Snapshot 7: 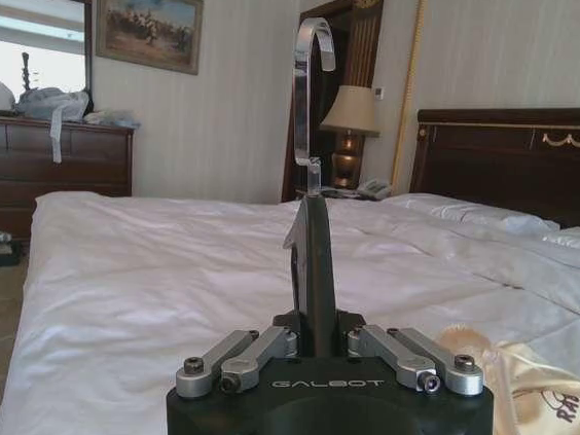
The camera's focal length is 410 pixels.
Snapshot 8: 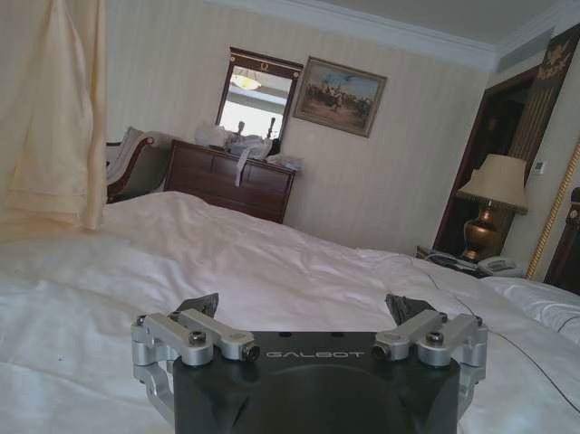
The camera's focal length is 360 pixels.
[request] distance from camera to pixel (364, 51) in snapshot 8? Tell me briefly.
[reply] The camera is 3.50 meters from pixel (364, 51) in snapshot 8.
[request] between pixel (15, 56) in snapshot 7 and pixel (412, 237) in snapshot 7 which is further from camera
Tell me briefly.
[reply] Pixel (15, 56) in snapshot 7 is more distant.
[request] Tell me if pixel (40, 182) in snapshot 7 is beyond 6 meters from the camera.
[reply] no
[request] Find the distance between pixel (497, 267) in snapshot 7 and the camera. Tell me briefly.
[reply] Looks like 1.08 meters.
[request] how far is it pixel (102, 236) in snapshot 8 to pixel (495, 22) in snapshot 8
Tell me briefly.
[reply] Around 3.49 meters, point to point.
